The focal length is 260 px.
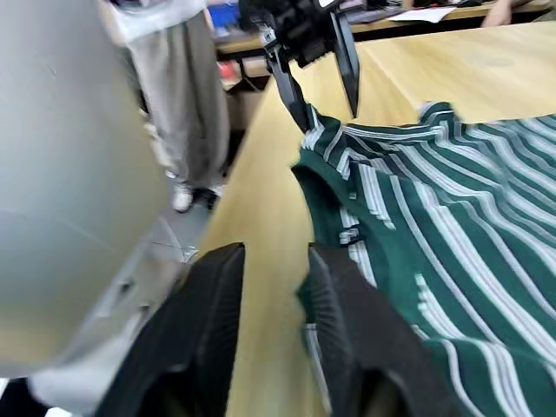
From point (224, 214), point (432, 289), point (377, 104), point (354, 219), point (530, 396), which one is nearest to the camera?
point (530, 396)

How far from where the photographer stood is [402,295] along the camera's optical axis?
0.150m

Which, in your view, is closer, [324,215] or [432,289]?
[432,289]

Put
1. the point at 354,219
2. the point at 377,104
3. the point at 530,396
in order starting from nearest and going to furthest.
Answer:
the point at 530,396 → the point at 354,219 → the point at 377,104

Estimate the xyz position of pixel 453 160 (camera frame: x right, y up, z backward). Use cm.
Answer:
(16.1, 6.0, -24.3)

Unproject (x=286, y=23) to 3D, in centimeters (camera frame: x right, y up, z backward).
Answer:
(0.7, 18.2, -23.8)

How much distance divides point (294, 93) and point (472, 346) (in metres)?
0.218

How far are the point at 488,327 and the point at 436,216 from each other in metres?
0.078

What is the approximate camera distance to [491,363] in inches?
4.48

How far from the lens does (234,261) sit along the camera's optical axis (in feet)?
0.262

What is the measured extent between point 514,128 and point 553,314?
228 mm

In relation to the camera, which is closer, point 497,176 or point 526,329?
point 526,329

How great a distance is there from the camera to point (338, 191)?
8.21 inches

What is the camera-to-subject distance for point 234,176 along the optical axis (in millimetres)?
295

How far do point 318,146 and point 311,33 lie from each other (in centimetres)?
11.4

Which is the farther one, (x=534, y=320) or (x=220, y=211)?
(x=220, y=211)

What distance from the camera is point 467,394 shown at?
0.367ft

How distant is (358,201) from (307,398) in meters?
0.141

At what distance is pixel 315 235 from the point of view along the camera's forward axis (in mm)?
187

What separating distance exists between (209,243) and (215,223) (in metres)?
0.026

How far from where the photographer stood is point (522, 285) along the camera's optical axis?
0.145 meters

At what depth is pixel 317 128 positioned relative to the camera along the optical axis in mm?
219

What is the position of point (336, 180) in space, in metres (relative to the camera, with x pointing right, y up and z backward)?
(0.047, 0.036, -0.211)
